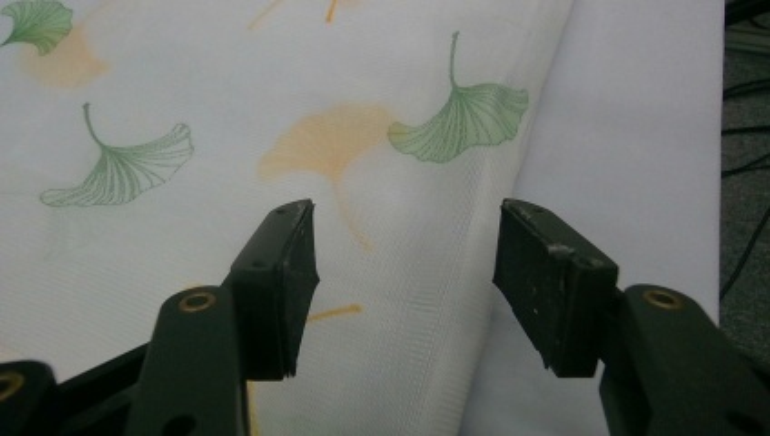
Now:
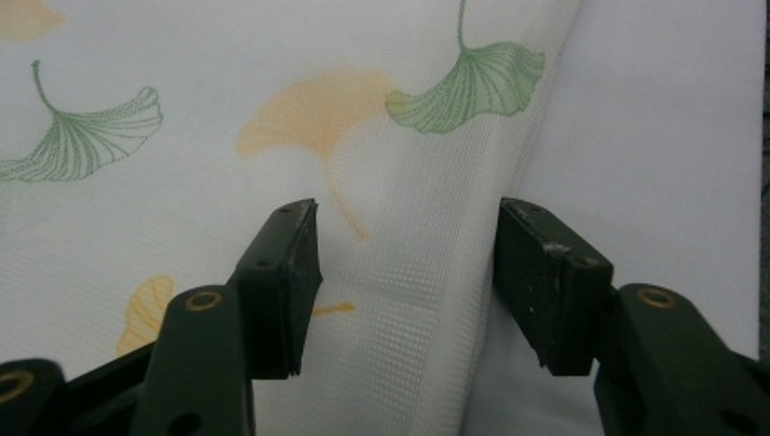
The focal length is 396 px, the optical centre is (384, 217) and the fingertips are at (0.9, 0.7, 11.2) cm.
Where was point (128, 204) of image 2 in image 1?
[165, 225]
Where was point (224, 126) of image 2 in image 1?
[247, 155]
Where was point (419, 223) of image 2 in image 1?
[417, 237]
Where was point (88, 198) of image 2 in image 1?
[132, 220]
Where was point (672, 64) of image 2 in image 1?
[641, 92]
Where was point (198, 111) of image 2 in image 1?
[225, 143]
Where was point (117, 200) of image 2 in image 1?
[156, 222]
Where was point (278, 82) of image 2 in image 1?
[294, 117]
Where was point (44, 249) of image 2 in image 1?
[96, 265]
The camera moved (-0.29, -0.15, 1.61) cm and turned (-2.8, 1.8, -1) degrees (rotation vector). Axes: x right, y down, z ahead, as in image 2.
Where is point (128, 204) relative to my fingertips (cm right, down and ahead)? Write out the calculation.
Match in image 1: (165, 225)
Lens distortion: small
Corrected for the turn = (165, 225) rotated by (2.8, -1.8, 1) degrees = (148, 202)
Disparity in x = 148 - 128 = 20 px
Pixels from centre = 148 - 384 = -236 px
Depth = (focal length * move right - pixels from centre * move ahead) / disparity = (396 * (-0.29) - (-236) * 1.61) / 20 = (-114.84 - (-379.96)) / 20 = 265.12 / 20 = 13.3 cm
Right of the camera = (x - centre x) * depth / focal length = (128 - 384) * 13.3 / 396 = -8.6 cm
Down from the camera = (y - centre y) * depth / focal length = (204 - 217) * 13.3 / 396 = -0.4 cm
Offset = (right, down, depth) - fingertips = (-8.6, -0.4, 13.3) - (0.9, 0.7, 11.2) = (-9.5, -1.1, 2.1) cm
Between the fingers? no
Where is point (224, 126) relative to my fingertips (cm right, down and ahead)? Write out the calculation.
Match in image 1: (247, 155)
Lens distortion: small
Corrected for the turn = (247, 155) rotated by (2.8, -1.8, 1) degrees = (233, 132)
Disparity in x = 233 - 224 = 9 px, too small to triangulate
Estimated depth ~ 13.0 cm
Right of the camera = (x - centre x) * depth / focal length = (224 - 384) * 13.0 / 396 = -5.3 cm
Down from the camera = (y - centre y) * depth / focal length = (126 - 217) * 13.0 / 396 = -3.0 cm
Offset = (right, down, depth) - fingertips = (-5.3, -3.0, 13.0) - (0.9, 0.7, 11.2) = (-6.2, -3.7, 1.8) cm
Between the fingers? no
